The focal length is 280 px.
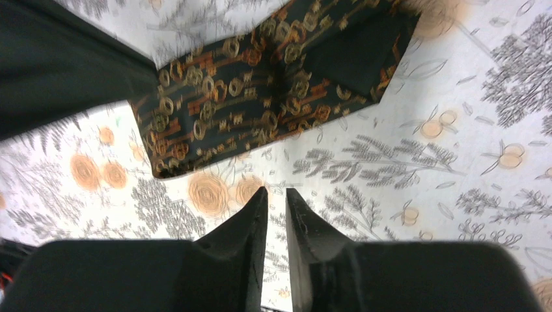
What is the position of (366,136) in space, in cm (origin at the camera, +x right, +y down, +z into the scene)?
(5.9, -1.6, 19.0)

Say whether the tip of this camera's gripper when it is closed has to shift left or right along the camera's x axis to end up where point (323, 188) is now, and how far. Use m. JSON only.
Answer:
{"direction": "right", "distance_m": 0.034}

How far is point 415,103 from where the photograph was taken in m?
0.17

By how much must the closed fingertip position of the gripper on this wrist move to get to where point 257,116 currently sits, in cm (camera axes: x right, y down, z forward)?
(-1.1, -4.2, 0.3)

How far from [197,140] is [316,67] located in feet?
0.29

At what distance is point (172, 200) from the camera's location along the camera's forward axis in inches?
10.30

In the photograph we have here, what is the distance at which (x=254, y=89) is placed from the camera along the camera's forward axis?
6.09 inches

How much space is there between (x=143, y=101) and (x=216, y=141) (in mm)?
65

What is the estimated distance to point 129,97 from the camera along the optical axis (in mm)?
131

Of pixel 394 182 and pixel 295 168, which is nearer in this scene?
pixel 394 182

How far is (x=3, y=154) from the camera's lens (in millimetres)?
325

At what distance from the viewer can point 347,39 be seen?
0.17 m

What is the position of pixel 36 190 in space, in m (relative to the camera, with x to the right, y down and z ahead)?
(-0.283, 0.037, 0.325)

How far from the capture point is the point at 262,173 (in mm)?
223

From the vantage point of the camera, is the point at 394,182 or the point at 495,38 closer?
the point at 495,38

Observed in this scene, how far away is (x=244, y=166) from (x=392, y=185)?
0.366 ft

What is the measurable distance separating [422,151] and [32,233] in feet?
1.47

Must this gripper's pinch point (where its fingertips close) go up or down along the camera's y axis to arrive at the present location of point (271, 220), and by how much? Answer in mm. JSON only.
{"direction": "down", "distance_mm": 32}

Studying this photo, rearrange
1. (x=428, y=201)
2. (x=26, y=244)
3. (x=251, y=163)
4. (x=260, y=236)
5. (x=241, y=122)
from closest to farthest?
1. (x=260, y=236)
2. (x=241, y=122)
3. (x=428, y=201)
4. (x=251, y=163)
5. (x=26, y=244)

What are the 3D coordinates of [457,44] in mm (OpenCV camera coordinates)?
(103, -66, 159)

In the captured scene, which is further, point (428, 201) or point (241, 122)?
point (428, 201)

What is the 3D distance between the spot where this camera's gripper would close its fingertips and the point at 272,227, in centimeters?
9.3

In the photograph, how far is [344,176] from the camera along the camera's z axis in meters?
0.20

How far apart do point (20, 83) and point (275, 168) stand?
0.15 metres

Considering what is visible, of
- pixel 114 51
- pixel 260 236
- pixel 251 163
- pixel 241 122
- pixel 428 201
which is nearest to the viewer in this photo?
pixel 260 236

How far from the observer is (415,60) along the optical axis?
16.8cm

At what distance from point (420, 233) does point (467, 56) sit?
0.386ft
